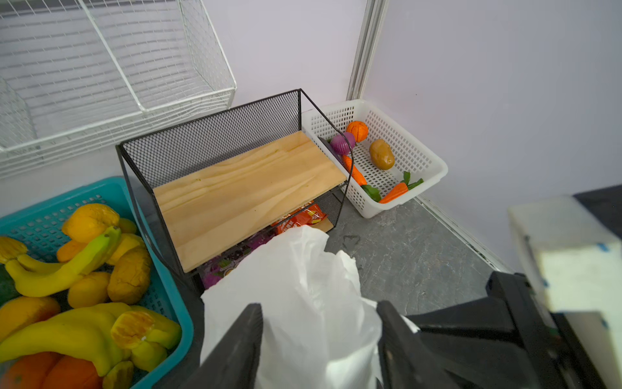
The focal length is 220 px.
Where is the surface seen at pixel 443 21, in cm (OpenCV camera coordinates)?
(27.7, -34.2, 46.8)

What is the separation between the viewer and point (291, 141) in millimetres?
445

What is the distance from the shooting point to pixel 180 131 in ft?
1.062

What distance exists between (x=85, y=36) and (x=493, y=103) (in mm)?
701

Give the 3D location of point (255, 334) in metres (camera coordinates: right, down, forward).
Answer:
(-0.023, 0.052, 0.085)

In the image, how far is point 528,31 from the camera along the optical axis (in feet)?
1.255

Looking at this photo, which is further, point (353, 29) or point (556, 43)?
point (353, 29)

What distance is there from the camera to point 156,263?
13.39 inches

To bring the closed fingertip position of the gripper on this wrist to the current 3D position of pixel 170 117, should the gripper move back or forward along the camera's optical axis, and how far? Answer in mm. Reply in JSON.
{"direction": "forward", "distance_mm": 184}

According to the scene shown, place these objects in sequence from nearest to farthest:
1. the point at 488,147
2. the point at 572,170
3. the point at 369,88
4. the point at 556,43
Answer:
1. the point at 556,43
2. the point at 572,170
3. the point at 488,147
4. the point at 369,88

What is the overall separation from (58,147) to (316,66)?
51.2cm

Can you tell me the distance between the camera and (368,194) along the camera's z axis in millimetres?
557

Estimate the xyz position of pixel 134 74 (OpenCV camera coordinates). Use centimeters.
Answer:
(-28.4, -17.2, 34.3)

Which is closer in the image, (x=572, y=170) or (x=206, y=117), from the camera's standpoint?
(x=206, y=117)

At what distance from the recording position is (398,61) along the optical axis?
1.891ft

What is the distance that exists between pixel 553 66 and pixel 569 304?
501mm

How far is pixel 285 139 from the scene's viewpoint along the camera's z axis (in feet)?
1.466

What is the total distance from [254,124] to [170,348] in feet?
1.143

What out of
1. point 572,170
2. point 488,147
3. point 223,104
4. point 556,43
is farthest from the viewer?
point 488,147

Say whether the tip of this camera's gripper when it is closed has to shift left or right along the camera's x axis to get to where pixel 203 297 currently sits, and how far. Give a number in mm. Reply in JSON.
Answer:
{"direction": "left", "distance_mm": 55}

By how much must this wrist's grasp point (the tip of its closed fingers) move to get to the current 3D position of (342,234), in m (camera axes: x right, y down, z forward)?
(0.068, 0.045, 0.431)

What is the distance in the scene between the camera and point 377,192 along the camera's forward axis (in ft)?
1.843

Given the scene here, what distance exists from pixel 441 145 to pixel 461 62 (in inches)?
7.12

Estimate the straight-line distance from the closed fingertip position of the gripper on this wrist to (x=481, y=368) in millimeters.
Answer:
89

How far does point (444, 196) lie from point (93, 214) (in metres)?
0.792

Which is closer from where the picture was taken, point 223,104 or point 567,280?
point 567,280

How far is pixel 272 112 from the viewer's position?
40.8 centimetres
